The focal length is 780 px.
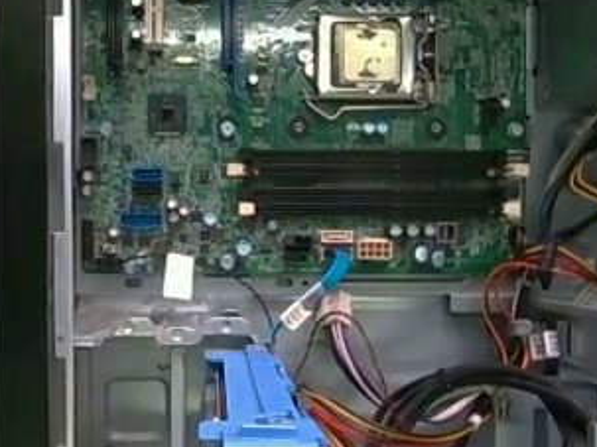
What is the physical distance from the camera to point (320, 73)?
1.408 feet

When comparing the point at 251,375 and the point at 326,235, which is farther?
the point at 326,235

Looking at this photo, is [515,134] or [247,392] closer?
[247,392]

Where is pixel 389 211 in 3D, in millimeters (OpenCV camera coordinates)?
(48, -6, 430)

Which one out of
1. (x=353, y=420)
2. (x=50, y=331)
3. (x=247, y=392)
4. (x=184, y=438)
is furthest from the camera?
(x=353, y=420)

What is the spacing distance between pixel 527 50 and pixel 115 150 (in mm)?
235

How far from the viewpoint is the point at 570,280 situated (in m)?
0.407

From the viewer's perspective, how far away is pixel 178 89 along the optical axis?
424 mm

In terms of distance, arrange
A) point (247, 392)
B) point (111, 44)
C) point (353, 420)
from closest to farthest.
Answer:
point (247, 392), point (353, 420), point (111, 44)

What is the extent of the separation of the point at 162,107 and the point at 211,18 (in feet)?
0.181

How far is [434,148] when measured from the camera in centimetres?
44.0

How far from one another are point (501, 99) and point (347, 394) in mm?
182

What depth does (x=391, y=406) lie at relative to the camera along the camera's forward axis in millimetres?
392

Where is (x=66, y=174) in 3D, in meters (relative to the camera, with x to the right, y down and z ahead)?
(-0.082, -0.018, 0.270)

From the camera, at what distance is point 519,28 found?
1.469 ft

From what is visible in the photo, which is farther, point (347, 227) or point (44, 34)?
point (347, 227)

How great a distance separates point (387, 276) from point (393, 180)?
0.175 ft

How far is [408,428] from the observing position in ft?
1.278

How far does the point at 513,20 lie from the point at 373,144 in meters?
0.103

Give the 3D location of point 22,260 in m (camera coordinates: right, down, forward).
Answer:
(-0.095, 0.013, 0.261)

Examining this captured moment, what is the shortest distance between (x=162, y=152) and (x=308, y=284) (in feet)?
0.358

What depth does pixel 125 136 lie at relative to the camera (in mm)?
420

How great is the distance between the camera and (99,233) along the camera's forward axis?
0.416m
